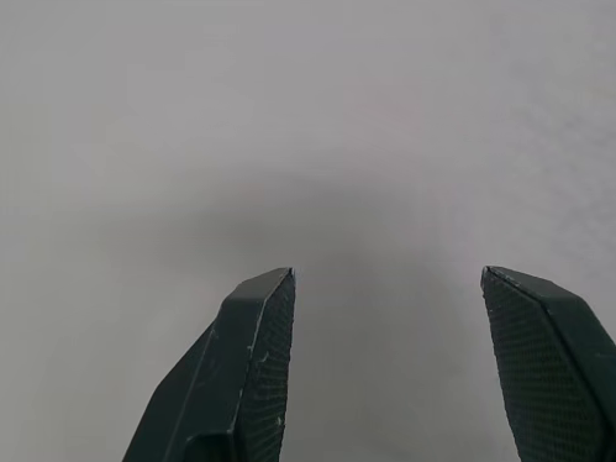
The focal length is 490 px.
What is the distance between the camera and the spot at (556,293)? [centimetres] 7.6 cm
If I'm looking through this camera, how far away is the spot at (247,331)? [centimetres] 7.2 cm
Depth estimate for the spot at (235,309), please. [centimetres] 7.7 cm
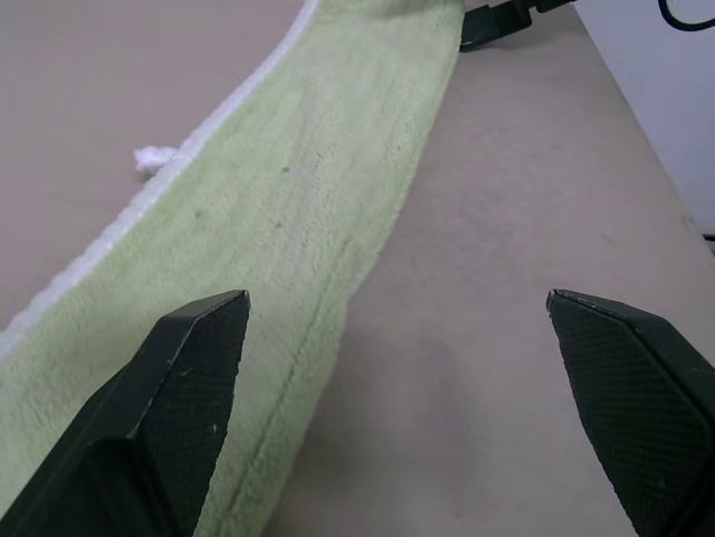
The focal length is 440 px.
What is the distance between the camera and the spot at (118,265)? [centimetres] 15.5 cm
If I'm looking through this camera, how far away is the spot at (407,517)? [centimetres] 12.6 cm
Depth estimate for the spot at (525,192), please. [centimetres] 21.3 cm
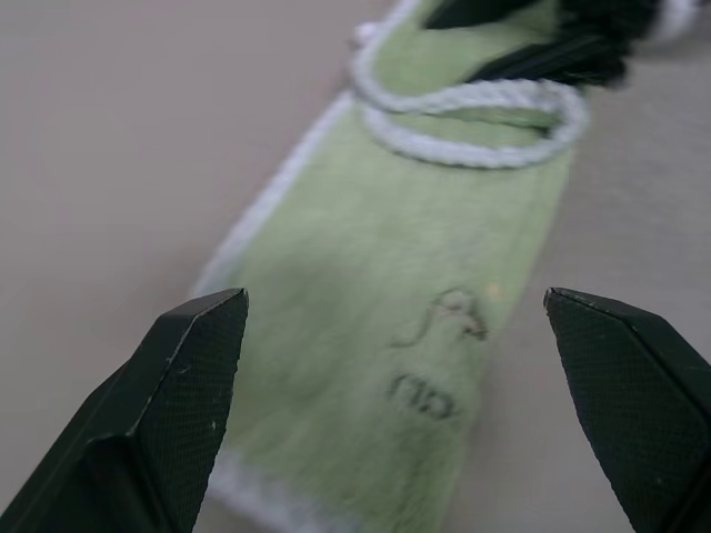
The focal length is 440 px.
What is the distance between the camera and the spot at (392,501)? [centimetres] 12.4 cm
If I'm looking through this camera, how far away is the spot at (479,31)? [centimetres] 22.7 cm
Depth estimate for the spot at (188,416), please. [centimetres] 6.9 cm
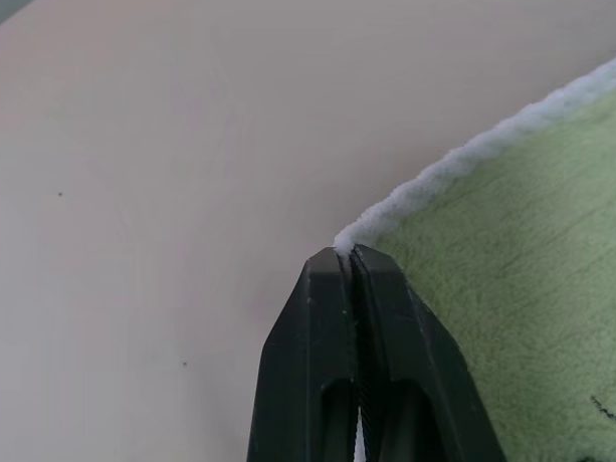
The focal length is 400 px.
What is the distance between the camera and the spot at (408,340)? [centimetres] 6.4 cm
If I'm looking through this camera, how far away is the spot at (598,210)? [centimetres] 9.6 cm
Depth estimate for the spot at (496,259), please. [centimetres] 9.7 cm
